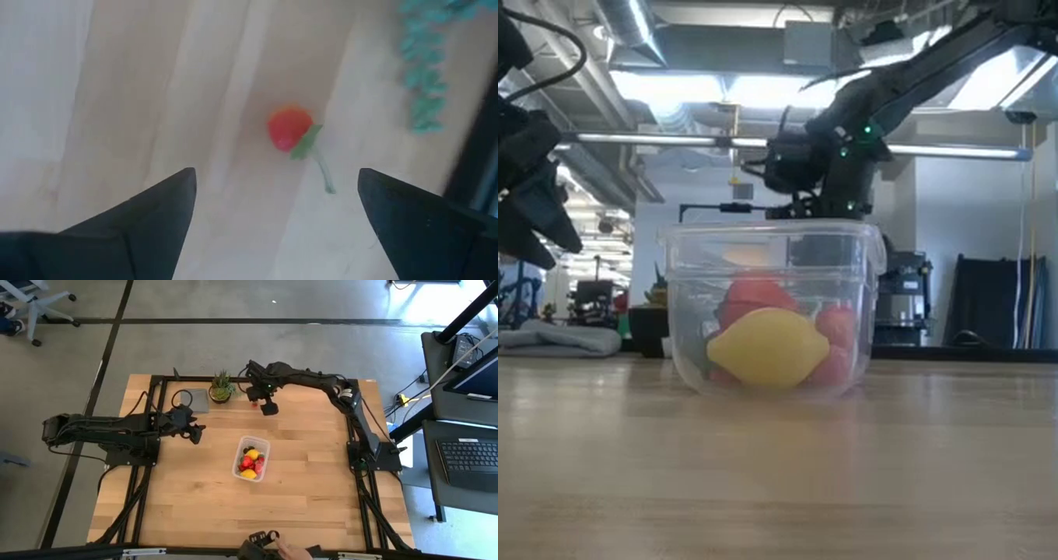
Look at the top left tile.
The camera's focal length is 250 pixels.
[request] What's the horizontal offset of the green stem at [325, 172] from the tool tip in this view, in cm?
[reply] Right 3.9 cm.
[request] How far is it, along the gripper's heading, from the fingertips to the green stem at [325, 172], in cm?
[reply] Approx. 5.0 cm.
